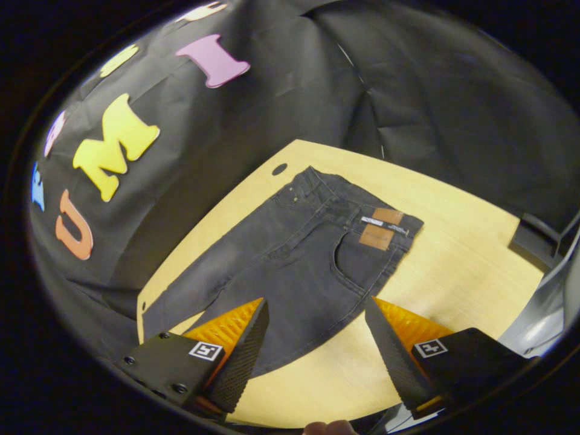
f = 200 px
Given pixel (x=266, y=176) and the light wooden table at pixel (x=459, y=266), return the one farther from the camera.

Pixel (x=266, y=176)

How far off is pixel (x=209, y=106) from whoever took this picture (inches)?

About 17.5in

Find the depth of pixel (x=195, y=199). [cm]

About 57.8cm

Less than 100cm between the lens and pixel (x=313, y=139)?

Yes

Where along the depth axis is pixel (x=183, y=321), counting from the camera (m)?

About 0.341m

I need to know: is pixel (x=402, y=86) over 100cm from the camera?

No

